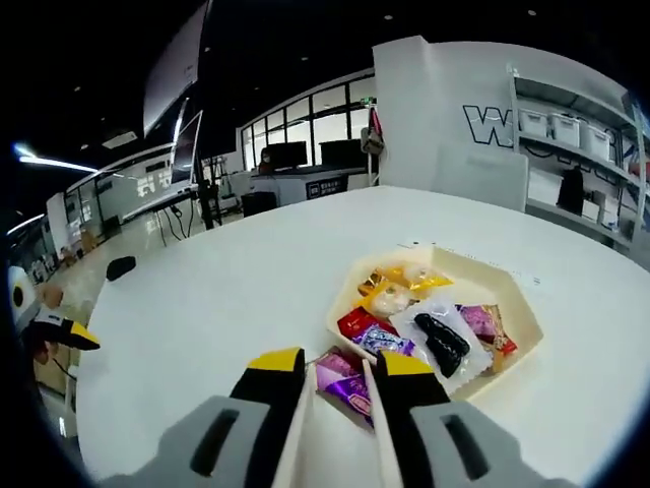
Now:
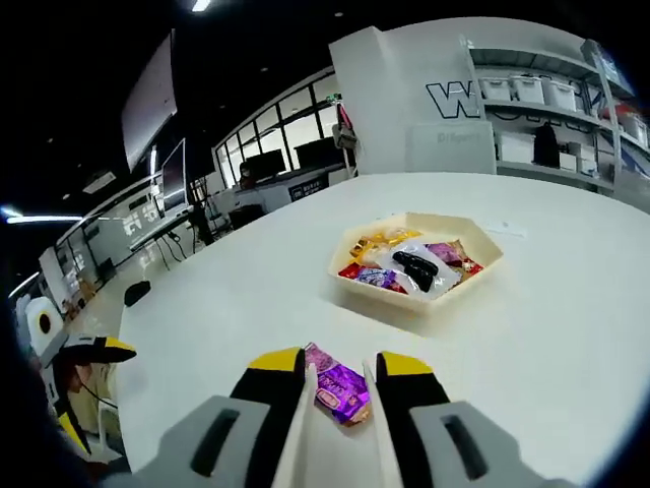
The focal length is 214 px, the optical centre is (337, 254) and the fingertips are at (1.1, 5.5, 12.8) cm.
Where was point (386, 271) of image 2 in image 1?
[402, 341]
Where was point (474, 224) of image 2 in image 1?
[514, 282]
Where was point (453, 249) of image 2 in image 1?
[489, 318]
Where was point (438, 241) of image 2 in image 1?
[472, 302]
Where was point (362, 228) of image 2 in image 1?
[377, 258]
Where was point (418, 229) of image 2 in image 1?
[446, 273]
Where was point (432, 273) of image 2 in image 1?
[461, 354]
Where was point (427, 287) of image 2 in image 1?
[450, 371]
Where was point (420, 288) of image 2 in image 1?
[443, 372]
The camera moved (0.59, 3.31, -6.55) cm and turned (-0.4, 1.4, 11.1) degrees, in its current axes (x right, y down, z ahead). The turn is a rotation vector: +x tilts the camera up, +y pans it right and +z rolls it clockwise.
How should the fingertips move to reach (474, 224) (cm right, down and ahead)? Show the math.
Same point in image 1: (514, 282)
Lens distortion: too large to triangulate
Depth ≈ 25.3 cm
Right of the camera ≈ 19.1 cm
Down from the camera ≈ -4.2 cm
From the fingertips = (right, down, depth) - fingertips = (19.1, -4.2, 25.3) - (1.1, 5.5, 12.8) = (18.0, -9.7, 12.5) cm
Between the fingers? no
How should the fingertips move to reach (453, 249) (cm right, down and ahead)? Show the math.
Same point in image 1: (489, 318)
Lens distortion: too large to triangulate
Depth ≈ 20.9 cm
Right of the camera ≈ 12.6 cm
Down from the camera ≈ -0.5 cm
From the fingertips = (right, down, depth) - fingertips = (12.6, -0.5, 20.9) - (1.1, 5.5, 12.8) = (11.5, -6.0, 8.1) cm
Between the fingers? no
